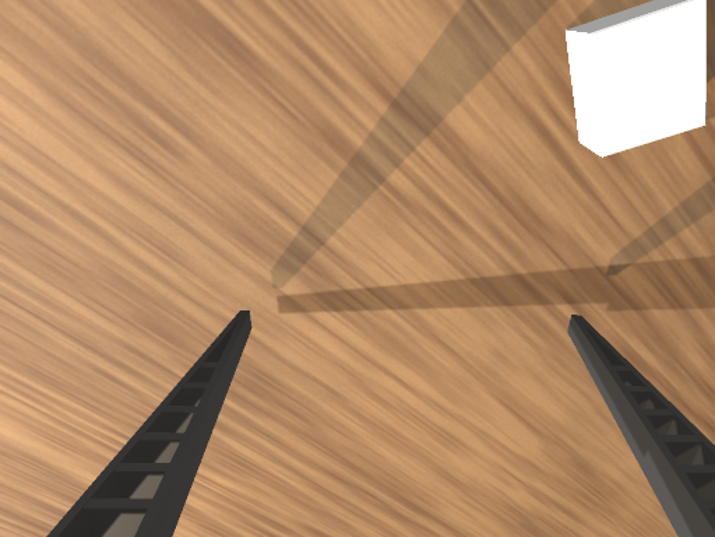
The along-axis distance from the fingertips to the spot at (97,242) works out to 0.2 inches.
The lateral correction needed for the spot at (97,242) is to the left.
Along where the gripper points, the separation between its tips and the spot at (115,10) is 0.2 inches.
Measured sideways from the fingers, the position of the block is 1.8 inches right.
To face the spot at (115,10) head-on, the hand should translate 2.5 inches left and 3.0 inches up.
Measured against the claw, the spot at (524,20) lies right.
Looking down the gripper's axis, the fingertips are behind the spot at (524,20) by 0.3 inches.
